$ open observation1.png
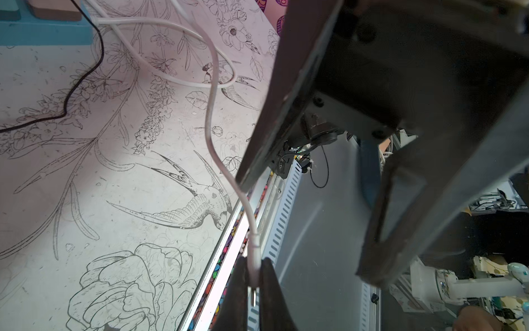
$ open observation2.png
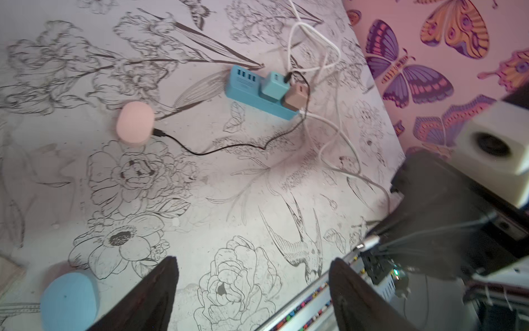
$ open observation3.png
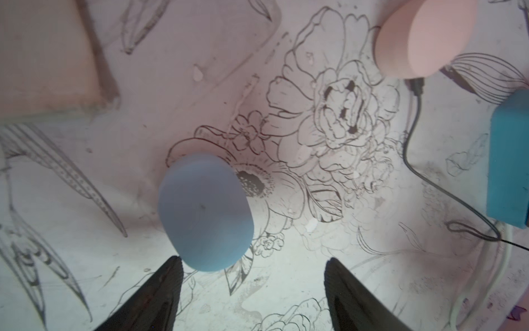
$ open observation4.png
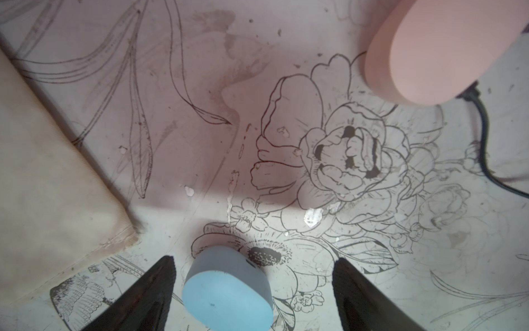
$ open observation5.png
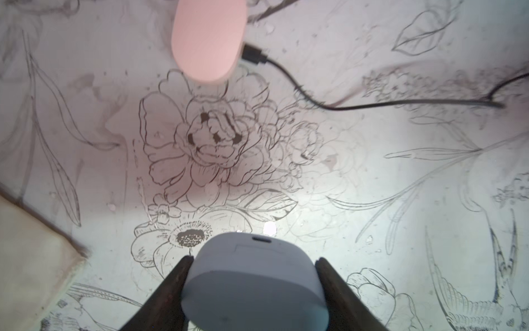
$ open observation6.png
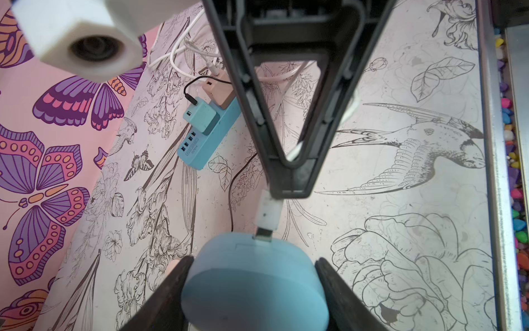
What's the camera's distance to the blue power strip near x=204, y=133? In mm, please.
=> Estimated at 310 millimetres.
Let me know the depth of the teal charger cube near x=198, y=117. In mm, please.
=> Roughly 287 millimetres.
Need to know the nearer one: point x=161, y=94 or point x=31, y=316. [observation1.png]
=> Looks like point x=31, y=316.
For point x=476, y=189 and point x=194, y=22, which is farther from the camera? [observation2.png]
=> Point x=194, y=22 is the more distant one.
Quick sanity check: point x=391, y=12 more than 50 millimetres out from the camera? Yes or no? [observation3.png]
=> yes
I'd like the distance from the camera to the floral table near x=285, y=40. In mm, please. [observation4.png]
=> About 94 millimetres from the camera.
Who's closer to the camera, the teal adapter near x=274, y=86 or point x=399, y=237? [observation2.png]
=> Point x=399, y=237, it seems.
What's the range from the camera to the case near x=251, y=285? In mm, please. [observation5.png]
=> Approximately 68 millimetres.
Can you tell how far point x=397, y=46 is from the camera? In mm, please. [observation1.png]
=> 76 millimetres or so.
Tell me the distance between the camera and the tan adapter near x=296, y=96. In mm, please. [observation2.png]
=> The depth is 355 millimetres.
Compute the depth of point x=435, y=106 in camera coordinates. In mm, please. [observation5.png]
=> 156 millimetres from the camera.
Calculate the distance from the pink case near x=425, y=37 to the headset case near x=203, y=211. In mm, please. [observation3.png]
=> Just about 151 millimetres.
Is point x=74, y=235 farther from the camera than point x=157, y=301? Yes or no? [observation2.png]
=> yes
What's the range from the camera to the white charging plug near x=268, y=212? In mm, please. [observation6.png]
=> I'd say 81 millimetres.
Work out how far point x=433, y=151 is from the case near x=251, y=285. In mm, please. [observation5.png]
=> Close to 179 millimetres.
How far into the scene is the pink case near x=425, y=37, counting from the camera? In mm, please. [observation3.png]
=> Close to 111 millimetres.
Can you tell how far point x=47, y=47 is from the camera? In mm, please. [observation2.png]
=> It's roughly 234 millimetres from the lens.
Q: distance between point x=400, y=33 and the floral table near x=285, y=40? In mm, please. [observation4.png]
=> They're about 47 millimetres apart.
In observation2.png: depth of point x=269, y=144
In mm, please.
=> Roughly 382 millimetres.
